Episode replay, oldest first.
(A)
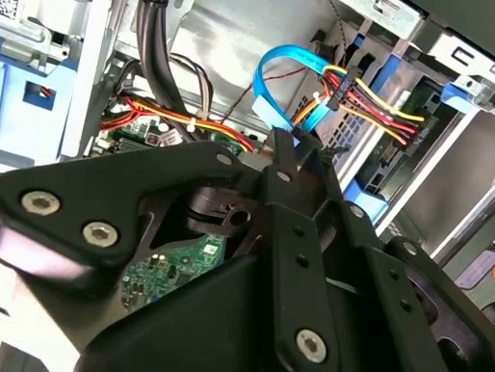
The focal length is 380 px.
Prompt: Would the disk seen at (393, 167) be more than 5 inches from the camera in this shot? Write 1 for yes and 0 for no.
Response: 1

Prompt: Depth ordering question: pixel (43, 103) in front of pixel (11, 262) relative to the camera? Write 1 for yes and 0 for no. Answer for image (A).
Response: 0

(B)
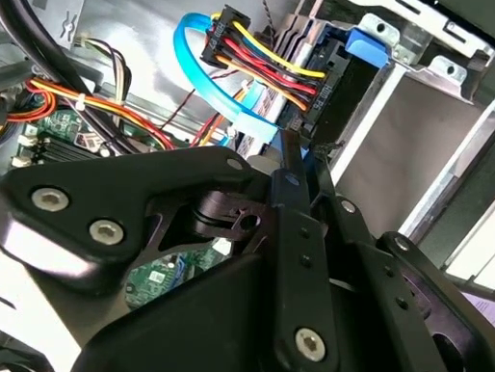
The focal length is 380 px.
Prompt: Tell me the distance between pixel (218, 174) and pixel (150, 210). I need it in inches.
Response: 1.0

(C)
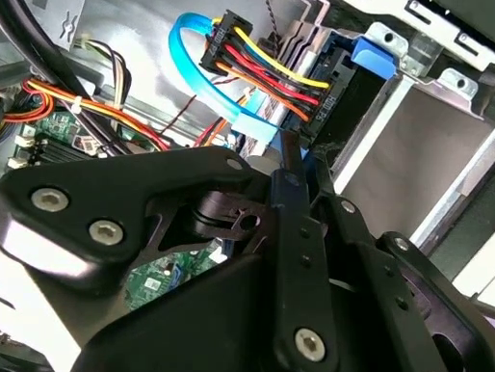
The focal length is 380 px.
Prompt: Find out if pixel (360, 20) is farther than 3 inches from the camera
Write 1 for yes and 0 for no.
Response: 1

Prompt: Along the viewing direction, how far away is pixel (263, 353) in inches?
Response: 2.5

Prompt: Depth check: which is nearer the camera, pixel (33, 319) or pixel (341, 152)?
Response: pixel (33, 319)

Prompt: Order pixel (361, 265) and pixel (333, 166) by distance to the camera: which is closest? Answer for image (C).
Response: pixel (361, 265)

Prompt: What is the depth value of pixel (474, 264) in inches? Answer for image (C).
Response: 14.9

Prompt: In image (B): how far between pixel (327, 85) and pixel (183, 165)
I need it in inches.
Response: 3.1

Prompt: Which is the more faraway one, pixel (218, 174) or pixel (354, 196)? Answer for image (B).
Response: pixel (354, 196)

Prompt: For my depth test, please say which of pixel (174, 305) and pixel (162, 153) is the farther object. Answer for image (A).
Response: pixel (162, 153)

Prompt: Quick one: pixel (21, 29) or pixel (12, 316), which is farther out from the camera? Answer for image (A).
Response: pixel (21, 29)

